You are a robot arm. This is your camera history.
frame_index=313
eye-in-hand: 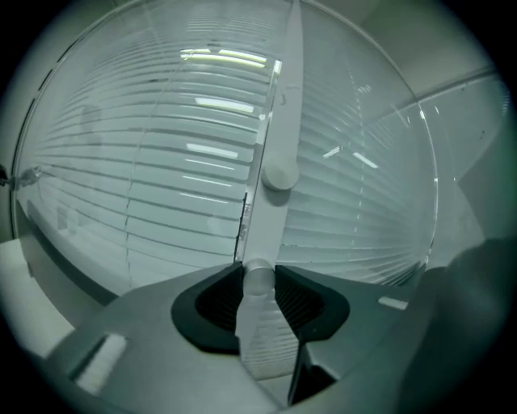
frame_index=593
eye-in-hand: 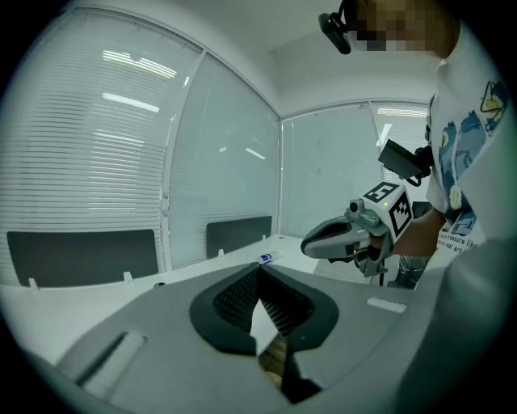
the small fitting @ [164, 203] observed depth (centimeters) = 53.1
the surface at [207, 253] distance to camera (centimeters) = 72.3
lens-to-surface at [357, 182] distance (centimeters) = 100.7
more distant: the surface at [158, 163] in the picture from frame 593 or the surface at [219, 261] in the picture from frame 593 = surface at [219, 261] in the picture from frame 593
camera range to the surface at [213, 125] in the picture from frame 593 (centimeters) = 73.5
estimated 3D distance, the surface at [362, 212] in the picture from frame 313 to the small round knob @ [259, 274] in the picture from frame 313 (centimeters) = 19.3
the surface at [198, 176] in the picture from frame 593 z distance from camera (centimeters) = 69.2
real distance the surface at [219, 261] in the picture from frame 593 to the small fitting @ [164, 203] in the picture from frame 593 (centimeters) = 47.1
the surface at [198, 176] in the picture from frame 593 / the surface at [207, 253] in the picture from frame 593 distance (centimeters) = 49.2
